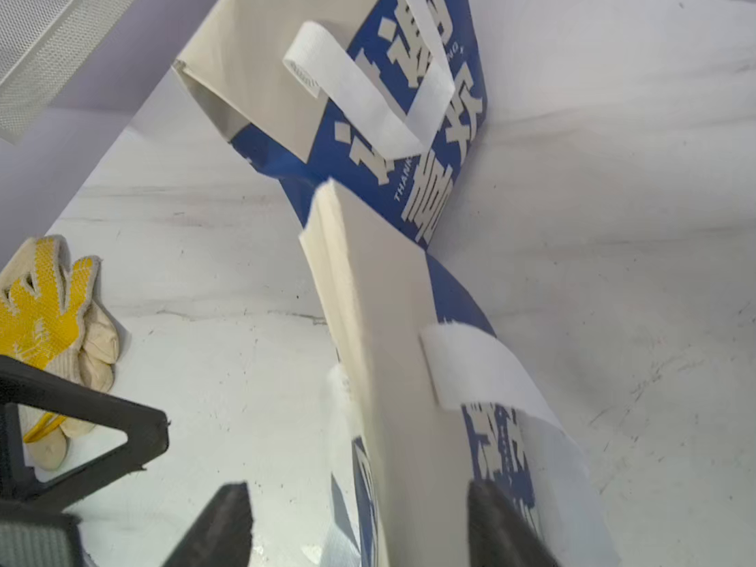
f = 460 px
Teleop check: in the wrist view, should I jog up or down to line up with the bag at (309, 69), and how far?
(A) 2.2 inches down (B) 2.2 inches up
B
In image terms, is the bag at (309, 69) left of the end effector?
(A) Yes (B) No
A
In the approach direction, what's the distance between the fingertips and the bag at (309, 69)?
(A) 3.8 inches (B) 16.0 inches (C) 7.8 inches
C
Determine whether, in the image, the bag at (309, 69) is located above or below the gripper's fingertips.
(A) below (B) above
B
